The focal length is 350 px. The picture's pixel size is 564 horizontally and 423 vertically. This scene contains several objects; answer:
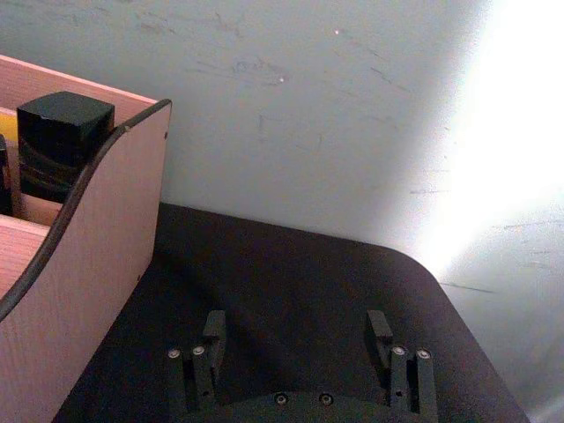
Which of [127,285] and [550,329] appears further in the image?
[550,329]

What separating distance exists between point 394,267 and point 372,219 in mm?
59

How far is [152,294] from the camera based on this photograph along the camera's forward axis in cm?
26.0

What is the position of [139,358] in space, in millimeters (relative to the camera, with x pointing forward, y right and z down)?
(215, -88, 92)

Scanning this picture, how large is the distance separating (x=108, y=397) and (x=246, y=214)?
0.232m

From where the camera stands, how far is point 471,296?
0.481 metres

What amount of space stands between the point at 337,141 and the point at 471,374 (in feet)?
0.794

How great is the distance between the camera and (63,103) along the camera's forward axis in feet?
0.500

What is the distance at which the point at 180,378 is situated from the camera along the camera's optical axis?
0.401ft

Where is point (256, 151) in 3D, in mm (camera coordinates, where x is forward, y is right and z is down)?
(355, -25, -62)

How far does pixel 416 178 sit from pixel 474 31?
5.81 inches

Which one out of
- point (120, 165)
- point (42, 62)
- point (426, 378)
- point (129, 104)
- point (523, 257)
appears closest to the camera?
point (426, 378)

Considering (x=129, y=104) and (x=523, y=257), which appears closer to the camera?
(x=129, y=104)

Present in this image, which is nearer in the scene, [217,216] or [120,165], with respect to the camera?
[120,165]

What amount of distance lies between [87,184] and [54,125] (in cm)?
2.7

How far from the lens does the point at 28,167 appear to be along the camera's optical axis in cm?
14.9

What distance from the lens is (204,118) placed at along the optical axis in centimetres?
33.5

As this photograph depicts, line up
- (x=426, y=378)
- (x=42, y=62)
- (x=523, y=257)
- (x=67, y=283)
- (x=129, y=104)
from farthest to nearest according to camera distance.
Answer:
(x=523, y=257) → (x=42, y=62) → (x=129, y=104) → (x=67, y=283) → (x=426, y=378)

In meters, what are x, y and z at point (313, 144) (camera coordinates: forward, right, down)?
(0.355, 0.034, -0.068)

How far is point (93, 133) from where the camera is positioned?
15.3cm

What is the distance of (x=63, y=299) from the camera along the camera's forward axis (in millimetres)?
152

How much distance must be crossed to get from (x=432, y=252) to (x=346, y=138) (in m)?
0.196

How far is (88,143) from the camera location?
15.1 cm
